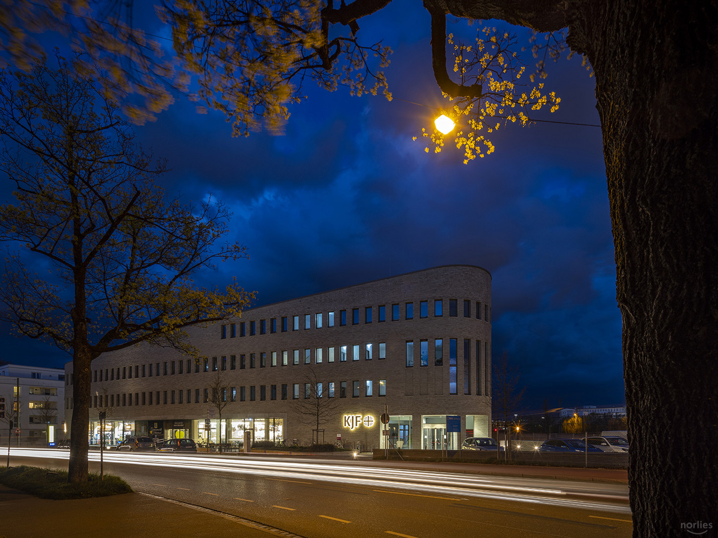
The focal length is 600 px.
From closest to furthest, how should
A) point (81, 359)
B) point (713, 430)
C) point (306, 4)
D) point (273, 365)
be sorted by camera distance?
1. point (713, 430)
2. point (306, 4)
3. point (81, 359)
4. point (273, 365)

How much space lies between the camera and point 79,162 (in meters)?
16.3

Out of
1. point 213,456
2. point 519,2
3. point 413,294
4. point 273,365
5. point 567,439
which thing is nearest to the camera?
point 519,2

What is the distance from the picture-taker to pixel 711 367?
2407mm

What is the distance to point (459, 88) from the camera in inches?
222

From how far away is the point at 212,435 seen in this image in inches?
2576

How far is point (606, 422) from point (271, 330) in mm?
44141

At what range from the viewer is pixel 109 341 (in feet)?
57.5

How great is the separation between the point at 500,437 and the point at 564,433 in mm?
19297

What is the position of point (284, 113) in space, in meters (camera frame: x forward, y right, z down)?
(6.53, -0.80, -1.68)

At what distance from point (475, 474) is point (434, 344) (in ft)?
82.1

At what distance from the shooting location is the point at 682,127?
2.51 m

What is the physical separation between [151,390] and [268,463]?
45.1m

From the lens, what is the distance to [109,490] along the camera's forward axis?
15765mm

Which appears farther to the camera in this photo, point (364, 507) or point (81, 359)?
point (81, 359)

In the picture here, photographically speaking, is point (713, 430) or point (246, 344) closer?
point (713, 430)

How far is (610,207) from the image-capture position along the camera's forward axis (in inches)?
116

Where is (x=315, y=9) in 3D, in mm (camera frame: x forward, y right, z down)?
(5947, -425, -2554)

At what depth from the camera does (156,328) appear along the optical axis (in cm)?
1732

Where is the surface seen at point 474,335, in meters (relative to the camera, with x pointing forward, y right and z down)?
(49.12, 9.43, 5.38)

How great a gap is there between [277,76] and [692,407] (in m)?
5.16

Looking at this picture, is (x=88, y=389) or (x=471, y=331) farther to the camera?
(x=471, y=331)

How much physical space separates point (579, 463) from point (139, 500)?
20.7m
